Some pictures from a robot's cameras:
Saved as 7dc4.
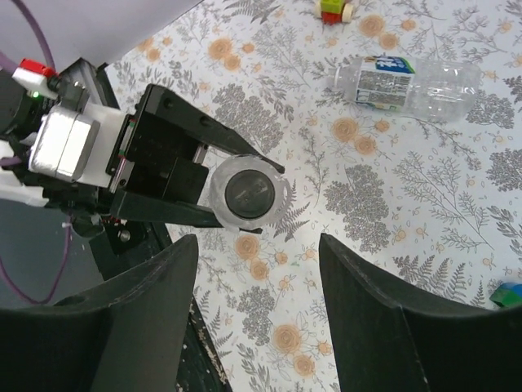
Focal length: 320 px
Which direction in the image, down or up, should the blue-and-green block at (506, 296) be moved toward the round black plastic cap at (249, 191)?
Up.
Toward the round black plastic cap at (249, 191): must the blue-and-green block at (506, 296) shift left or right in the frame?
Left.
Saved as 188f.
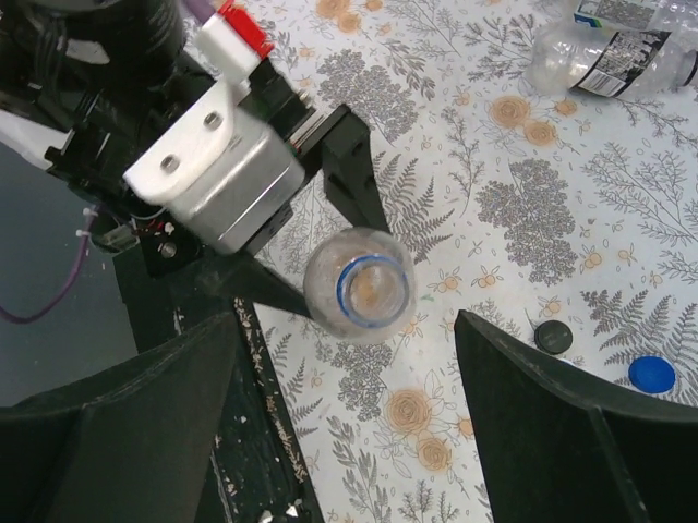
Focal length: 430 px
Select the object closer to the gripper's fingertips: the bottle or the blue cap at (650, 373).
The bottle.
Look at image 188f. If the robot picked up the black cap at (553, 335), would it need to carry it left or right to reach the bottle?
Left.
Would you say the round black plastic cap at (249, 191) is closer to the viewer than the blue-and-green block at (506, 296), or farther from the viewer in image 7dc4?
Closer.
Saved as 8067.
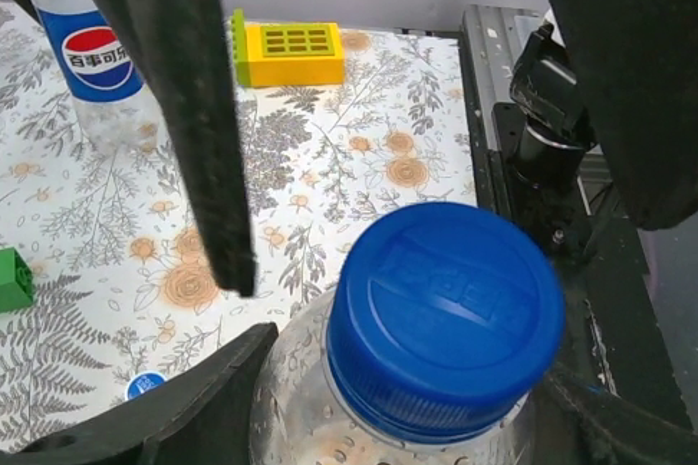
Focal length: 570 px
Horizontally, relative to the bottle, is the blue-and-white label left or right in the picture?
Left.
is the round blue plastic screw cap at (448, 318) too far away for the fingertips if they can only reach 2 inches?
Yes.
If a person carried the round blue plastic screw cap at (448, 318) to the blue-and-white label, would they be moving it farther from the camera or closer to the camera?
Farther.
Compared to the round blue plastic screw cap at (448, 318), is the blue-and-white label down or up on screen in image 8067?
Up.
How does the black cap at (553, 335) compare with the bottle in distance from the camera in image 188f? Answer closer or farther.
Farther.
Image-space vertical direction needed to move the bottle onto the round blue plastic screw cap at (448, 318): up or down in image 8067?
Up.
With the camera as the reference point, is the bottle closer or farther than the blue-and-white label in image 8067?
Closer.
